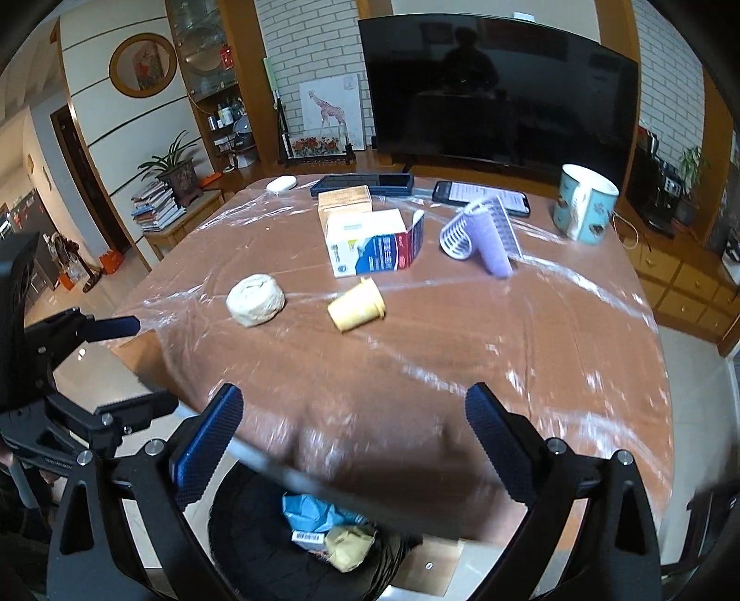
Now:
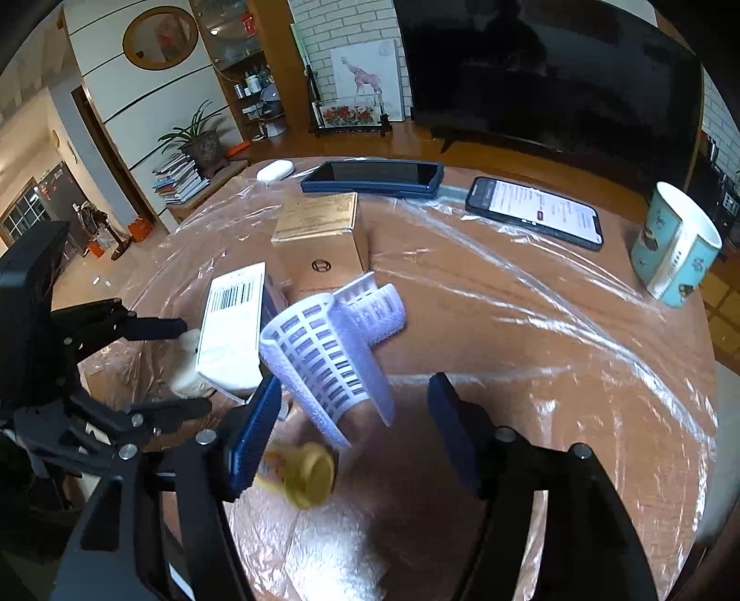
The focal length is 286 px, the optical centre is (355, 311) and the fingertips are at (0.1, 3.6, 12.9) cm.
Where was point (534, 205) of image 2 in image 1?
[479, 194]
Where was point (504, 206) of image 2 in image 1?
[459, 196]
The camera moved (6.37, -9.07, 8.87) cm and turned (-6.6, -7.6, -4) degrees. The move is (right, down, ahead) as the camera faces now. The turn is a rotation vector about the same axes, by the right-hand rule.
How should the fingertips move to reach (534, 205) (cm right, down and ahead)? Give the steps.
Match in image 1: (479, 194)
Lens distortion: large, but it mostly cancels out here
Without the rotation = (479, 194) rotated by (6.6, 7.6, 4) degrees = (547, 154)
Disparity in y = 154 − 205 = -51 px
Pixels from centre = 154 − 311 = -157 px
Depth = (focal length × move down − pixels from centre × move ahead) ÷ disparity = (286 × (-9.07) − (-157) × 8.87) ÷ (-51) = (-2594.02 − (-1392.59)) ÷ (-51) = -1201.43 ÷ (-51) = 23.6 cm
Right of the camera ≈ 18.4 cm
Down from the camera ≈ -10.9 cm
Offset = (right, down, depth) − fingertips = (18.4, -10.9, 23.6) − (0.1, 3.6, 12.9) = (18.3, -14.5, 10.7) cm
Is that point where the fingertips would close? no
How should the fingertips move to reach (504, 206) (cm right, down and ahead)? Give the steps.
Match in image 1: (459, 196)
Lens distortion: too large to triangulate
Estimated depth ≈ 23.0 cm
Right of the camera ≈ 14.1 cm
Down from the camera ≈ -9.9 cm
Offset = (right, down, depth) − fingertips = (14.1, -9.9, 23.0) − (0.1, 3.6, 12.9) = (14.0, -13.5, 10.1) cm
Is that point where the fingertips would close? no
